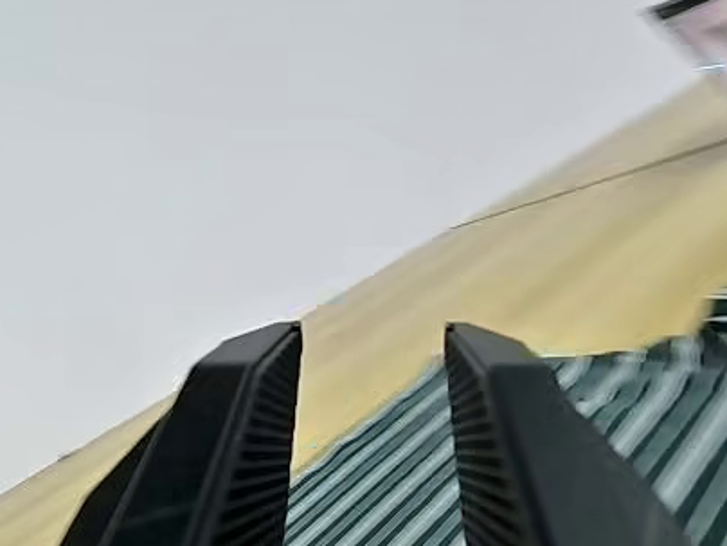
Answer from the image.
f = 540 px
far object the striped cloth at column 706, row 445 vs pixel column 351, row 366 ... pixel column 351, row 366
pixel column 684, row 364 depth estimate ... 31.6 cm
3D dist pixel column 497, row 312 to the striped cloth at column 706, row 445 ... 25.3 cm
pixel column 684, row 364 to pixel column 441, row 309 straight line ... 28.7 cm
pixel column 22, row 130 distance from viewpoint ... 64.1 cm
